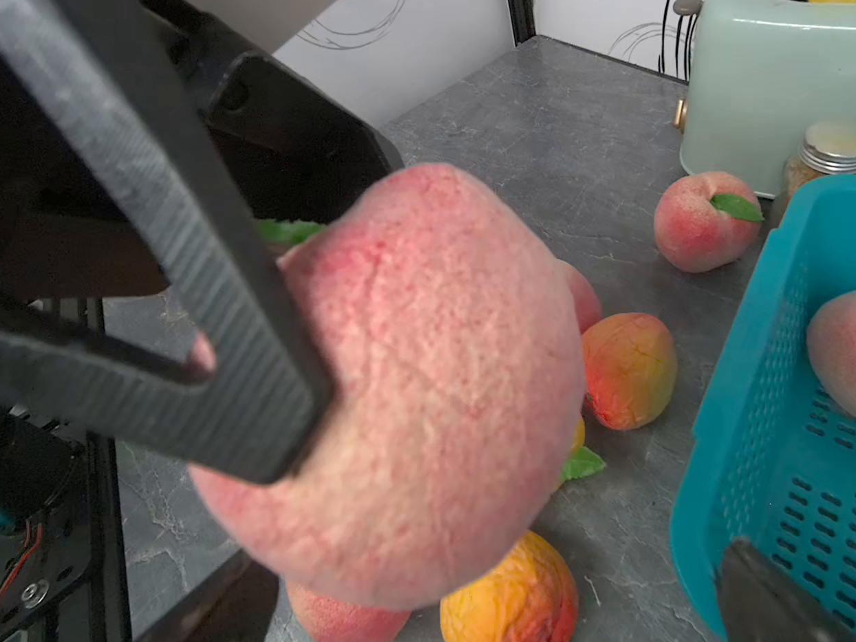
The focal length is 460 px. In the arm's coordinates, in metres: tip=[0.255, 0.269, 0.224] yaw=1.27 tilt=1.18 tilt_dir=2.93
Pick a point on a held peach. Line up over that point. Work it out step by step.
Held peach: at (422, 384)
Spot straight below the gripper: (499, 516)
Offset right in the image ≈ -0.001 m
Offset up in the image ≈ 0.005 m
Image right, in the arm's axes = (cos(yaw), sin(yaw)) = (cos(1.27), sin(1.27)) = (0.296, 0.955)
Image up, in the arm's axes = (-sin(yaw), cos(yaw)) = (-0.955, 0.296)
Move = offset right × image right + offset up × image up = -0.001 × (0.296, 0.955) + 0.005 × (-0.955, 0.296) = (-0.005, 0.001) m
Target = tip + move = (0.255, 0.269) + (-0.005, 0.001) = (0.250, 0.270) m
Length of the move = √((-0.005)² + 0.001²) = 0.005 m
Lined up before the move (within 0.02 m)? 0.005 < 0.02, so yes
